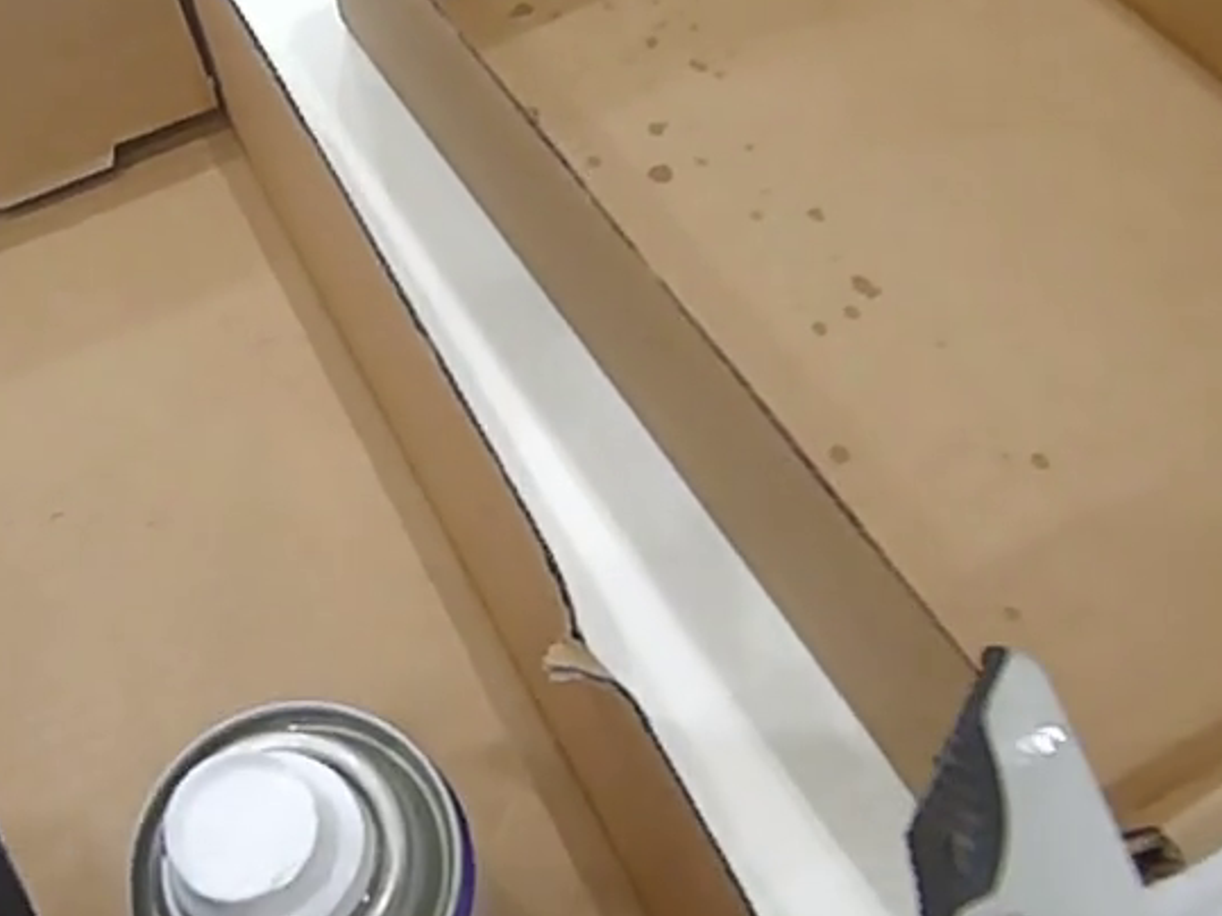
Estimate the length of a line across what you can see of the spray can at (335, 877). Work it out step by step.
True span ≈ 4.3 cm
Edge pixels: (129, 894), (479, 866)
Span in pixels = sqrt((479 - 129)^2 + (894 - 866)^2) = 351 px
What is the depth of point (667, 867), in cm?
19.0
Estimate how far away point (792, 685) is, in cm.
24.0
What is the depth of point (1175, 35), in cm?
30.4
